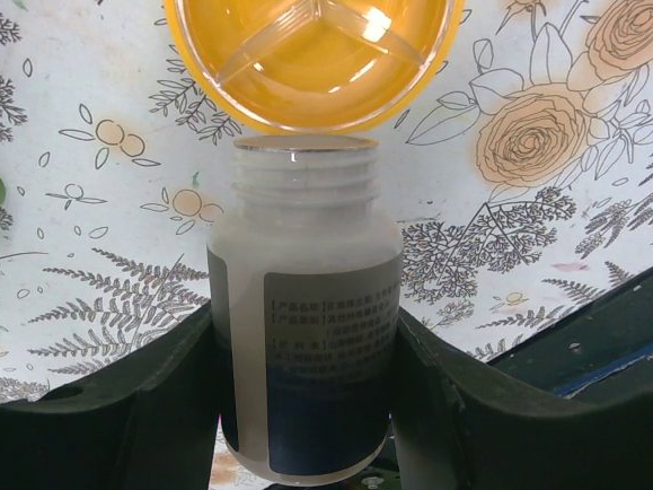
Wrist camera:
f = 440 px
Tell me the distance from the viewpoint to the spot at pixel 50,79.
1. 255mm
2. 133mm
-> 2
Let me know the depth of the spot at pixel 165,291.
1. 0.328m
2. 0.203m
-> 2
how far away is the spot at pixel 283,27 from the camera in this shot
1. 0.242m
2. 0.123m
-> 2
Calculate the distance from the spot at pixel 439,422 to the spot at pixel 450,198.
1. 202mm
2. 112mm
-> 2
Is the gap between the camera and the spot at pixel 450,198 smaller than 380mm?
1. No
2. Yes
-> 2
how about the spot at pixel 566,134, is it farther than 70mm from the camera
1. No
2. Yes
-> 2
